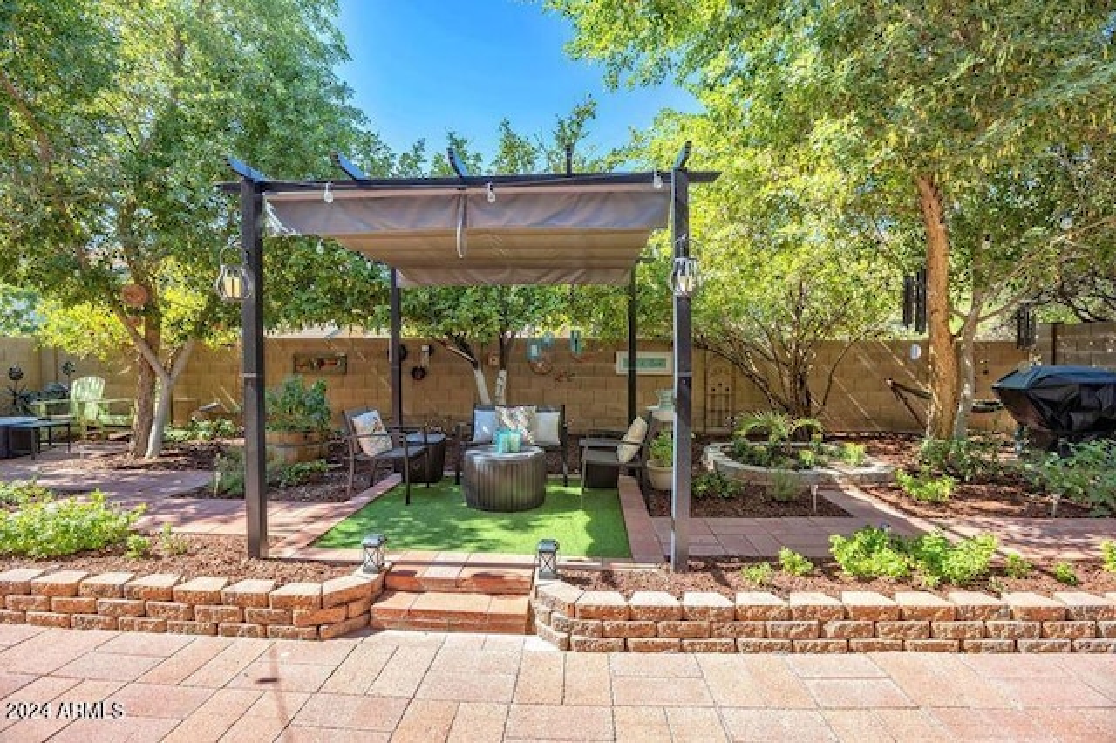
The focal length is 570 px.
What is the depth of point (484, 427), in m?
6.152
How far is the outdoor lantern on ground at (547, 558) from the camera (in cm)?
320.9
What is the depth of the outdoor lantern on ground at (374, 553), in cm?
331.6
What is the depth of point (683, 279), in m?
3.312
